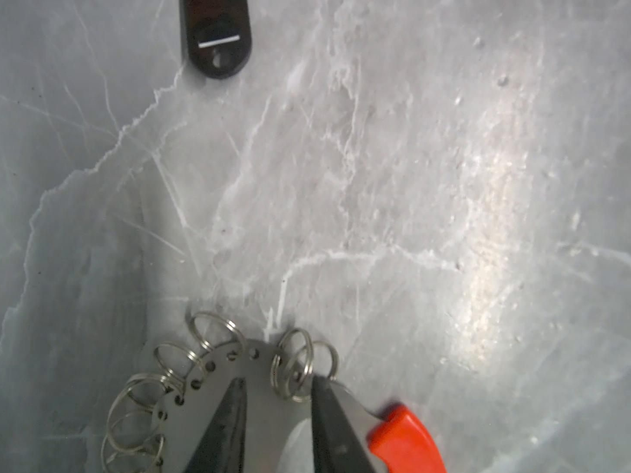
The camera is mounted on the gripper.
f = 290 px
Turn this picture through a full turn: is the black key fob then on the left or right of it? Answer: left
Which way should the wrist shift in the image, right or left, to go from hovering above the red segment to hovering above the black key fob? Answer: left
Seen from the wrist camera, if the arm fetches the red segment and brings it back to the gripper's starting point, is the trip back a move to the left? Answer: yes
